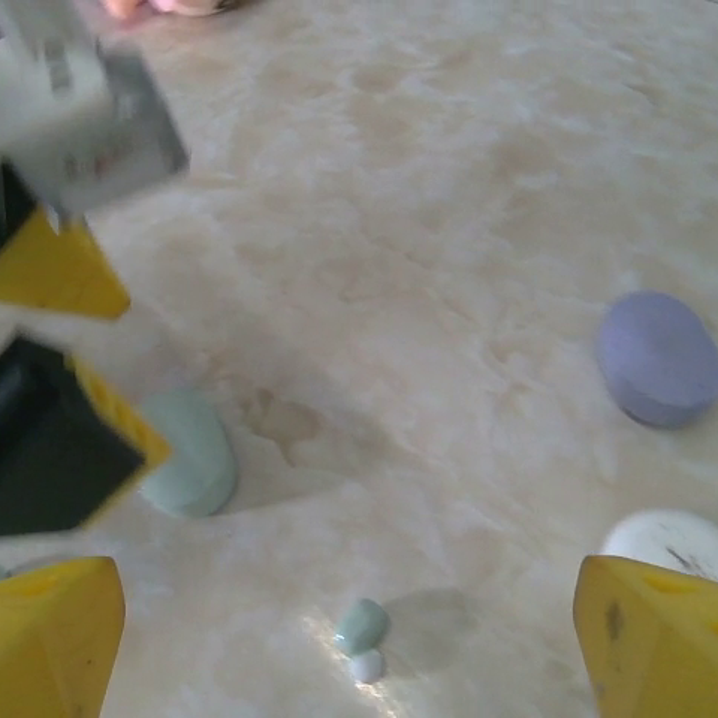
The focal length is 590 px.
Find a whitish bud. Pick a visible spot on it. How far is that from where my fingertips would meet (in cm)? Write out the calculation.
Where the fingertips would meet: at (349, 587), depth ≈ 9.3 cm
Whitish bud: at (367, 667), depth ≈ 21.2 cm
Forward = object depth - fingertip depth = 21.2 - 9.3 = 11.9 cm
Right of the fingertips ≈ 0.7 cm
Down from the fingertips ≈ 7.4 cm
Total distance = √(forward² + right² + down²) = √(11.9² + 0.7² + 7.4²) = 14.0 cm
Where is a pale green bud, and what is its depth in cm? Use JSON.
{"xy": [359, 617], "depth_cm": 21.8}
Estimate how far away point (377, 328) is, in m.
0.303
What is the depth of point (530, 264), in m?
0.311
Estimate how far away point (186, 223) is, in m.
0.369
